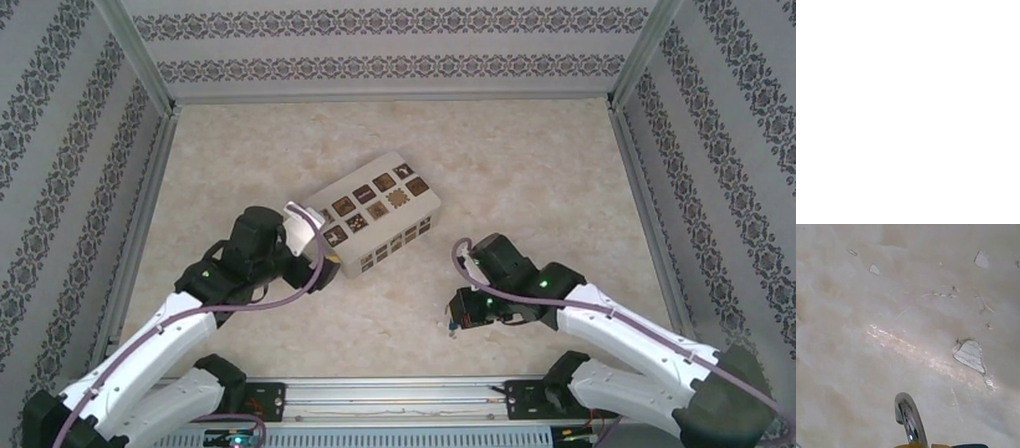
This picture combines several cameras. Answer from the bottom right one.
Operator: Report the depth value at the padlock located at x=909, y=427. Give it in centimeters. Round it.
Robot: 9 centimetres
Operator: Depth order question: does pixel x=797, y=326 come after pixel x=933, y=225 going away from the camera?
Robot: yes
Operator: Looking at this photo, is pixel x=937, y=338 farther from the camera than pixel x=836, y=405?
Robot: no
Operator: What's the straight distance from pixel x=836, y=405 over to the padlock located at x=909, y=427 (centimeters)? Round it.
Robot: 12 centimetres
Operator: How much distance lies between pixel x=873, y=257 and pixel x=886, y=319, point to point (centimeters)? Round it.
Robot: 3 centimetres
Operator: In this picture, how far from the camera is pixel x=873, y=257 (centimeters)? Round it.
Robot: 18 centimetres
